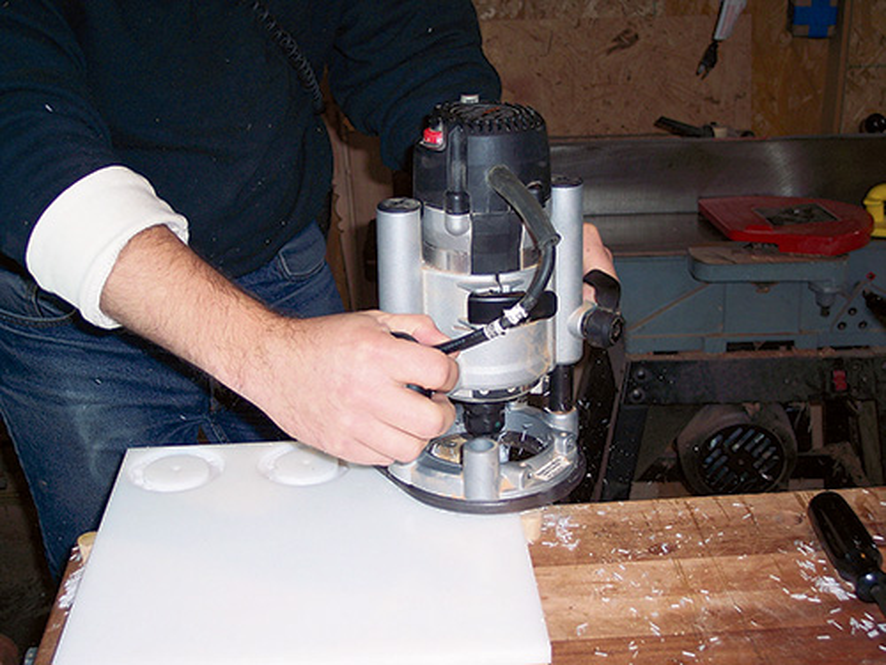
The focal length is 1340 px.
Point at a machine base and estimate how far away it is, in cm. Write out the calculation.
Position in the image: (495, 504)
Opposite edges: (383, 474), (576, 486)
Size in pixels = sqrt((576 - 383)**2 + (486 - 474)**2) = 193 px
Real size ~ 14.9 cm
Distance = focal length * real size / size in pixels = 1340 * 14.9 / 193 = 103.5 cm
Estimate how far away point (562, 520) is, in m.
1.105
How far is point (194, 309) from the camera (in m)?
0.970
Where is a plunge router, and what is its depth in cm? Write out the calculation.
Position in the image: (495, 305)
Opposite edges: (477, 100), (509, 511)
Size in pixels = sqrt((509 - 477)**2 + (511 - 100)**2) = 412 px
Real size ~ 30.2 cm
Distance = focal length * real size / size in pixels = 1340 * 30.2 / 412 = 98.2 cm
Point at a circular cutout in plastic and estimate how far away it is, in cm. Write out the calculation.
Position in the image: (176, 470)
Opposite edges: (130, 476), (222, 465)
Size in pixels = sqrt((222 - 130)**2 + (476 - 465)**2) = 93 px
Real size ~ 7.8 cm
Distance = focal length * real size / size in pixels = 1340 * 7.8 / 93 = 112.4 cm
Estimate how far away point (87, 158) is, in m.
0.953
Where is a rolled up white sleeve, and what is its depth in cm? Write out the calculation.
Position in the image: (94, 234)
Opposite edges: (46, 289), (146, 179)
Size in pixels = sqrt((146 - 46)**2 + (289 - 179)**2) = 149 px
Real size ~ 10.4 cm
Distance = focal length * real size / size in pixels = 1340 * 10.4 / 149 = 93.5 cm
